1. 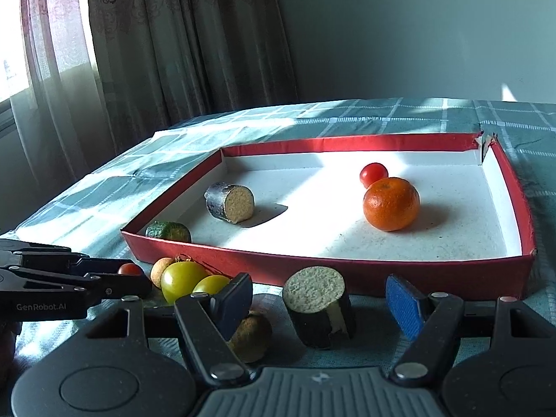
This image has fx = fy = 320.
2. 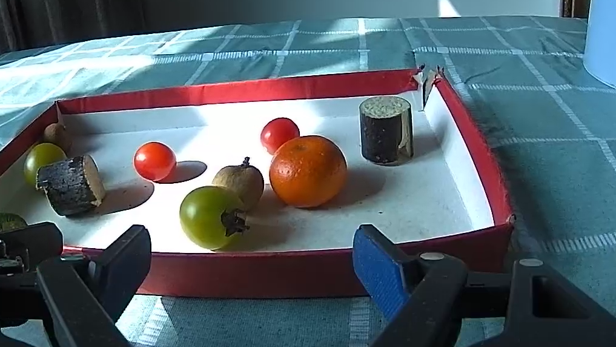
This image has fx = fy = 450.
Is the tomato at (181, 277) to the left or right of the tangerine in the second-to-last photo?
Left.
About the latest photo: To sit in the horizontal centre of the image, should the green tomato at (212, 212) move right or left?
Right.
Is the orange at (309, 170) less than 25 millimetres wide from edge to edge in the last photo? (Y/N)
N.
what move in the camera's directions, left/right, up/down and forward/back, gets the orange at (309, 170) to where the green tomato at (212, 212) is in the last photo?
Left by 51 millimetres, down by 18 millimetres and back by 22 millimetres.
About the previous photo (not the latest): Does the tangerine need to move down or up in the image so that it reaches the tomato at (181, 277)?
Down.
